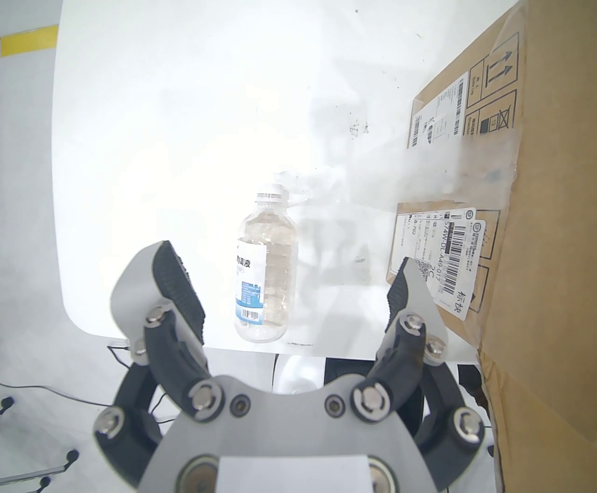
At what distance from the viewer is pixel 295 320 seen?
0.316 metres

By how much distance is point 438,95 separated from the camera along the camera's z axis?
211 mm

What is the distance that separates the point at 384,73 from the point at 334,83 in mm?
62

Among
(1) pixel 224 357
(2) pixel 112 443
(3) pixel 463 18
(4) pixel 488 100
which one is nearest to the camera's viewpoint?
(2) pixel 112 443

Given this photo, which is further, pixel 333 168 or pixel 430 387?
pixel 333 168

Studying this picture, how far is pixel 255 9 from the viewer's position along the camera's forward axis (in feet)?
0.823

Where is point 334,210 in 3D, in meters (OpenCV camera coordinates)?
(0.057, -0.050, 0.291)

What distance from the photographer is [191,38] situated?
0.843ft

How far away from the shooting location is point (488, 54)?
0.454 ft

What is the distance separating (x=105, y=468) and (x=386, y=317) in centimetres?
182.9

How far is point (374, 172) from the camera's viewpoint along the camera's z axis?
283mm

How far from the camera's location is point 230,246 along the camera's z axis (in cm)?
30.1

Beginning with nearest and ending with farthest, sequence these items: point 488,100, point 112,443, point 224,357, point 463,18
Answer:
point 112,443, point 488,100, point 463,18, point 224,357

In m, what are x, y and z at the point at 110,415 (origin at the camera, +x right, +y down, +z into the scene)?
(-0.054, 0.050, 0.062)

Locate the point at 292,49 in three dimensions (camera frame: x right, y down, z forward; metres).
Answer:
(0.003, -0.242, 0.259)

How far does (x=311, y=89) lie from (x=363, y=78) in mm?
66

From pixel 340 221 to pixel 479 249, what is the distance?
0.163 meters

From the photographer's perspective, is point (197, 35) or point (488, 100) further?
point (197, 35)

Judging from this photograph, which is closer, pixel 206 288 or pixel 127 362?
pixel 206 288

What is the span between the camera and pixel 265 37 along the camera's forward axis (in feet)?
0.843

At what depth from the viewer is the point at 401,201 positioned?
286mm

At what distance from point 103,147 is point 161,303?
0.320m

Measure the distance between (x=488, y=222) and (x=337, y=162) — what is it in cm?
18.2
